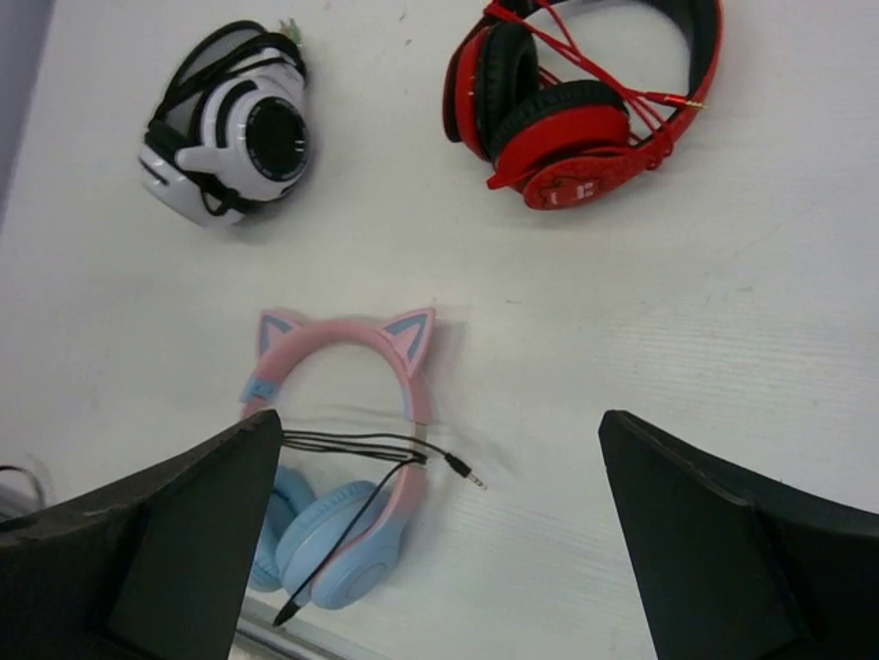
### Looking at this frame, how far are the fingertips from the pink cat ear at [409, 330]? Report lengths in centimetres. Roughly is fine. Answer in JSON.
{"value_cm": 24}

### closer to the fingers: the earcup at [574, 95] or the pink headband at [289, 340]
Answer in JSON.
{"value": "earcup"}

